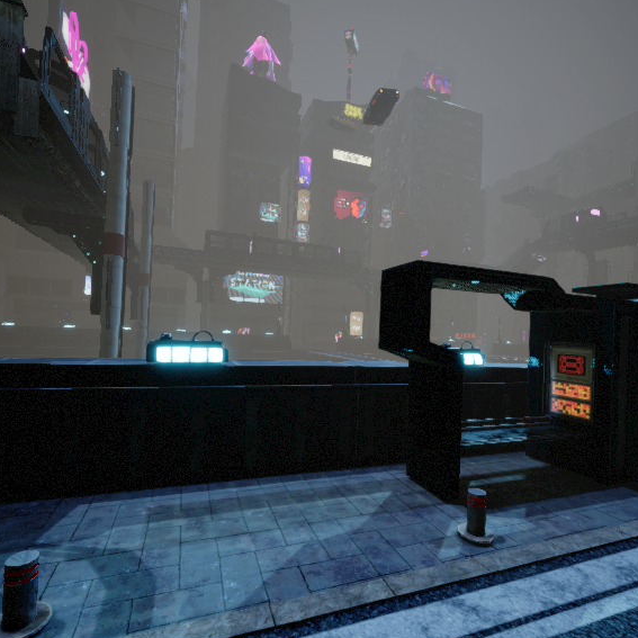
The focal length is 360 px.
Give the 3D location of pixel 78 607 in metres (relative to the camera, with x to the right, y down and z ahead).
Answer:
(-2.25, 2.69, 3.30)

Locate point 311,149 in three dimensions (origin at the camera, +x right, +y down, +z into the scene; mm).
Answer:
(-1366, -29474, 63288)

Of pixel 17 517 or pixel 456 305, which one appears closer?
pixel 17 517

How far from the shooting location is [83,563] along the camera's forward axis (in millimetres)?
3913

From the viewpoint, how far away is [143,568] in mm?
3862

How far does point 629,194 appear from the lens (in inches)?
2505

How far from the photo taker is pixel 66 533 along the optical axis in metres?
4.45

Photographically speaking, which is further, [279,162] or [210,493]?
[279,162]

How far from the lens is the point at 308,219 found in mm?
62519

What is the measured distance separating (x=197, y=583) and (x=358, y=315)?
62.3 m

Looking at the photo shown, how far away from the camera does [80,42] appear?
4971 centimetres

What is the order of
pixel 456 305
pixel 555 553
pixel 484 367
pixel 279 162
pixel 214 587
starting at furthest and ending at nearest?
pixel 456 305 → pixel 279 162 → pixel 484 367 → pixel 555 553 → pixel 214 587

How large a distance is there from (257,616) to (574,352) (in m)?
7.49

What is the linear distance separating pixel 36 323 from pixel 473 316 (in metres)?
76.8

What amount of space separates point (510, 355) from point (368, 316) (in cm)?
2822

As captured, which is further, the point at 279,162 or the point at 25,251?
the point at 279,162

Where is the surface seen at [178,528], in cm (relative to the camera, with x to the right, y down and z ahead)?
(-185, 276, 468)

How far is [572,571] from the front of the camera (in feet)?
13.7

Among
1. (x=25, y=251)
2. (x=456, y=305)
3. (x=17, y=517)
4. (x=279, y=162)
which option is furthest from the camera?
(x=456, y=305)

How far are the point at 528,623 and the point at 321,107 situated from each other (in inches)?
2842

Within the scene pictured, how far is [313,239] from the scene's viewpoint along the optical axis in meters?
68.9

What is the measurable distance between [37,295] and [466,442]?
208 ft

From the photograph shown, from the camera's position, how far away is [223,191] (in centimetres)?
6142
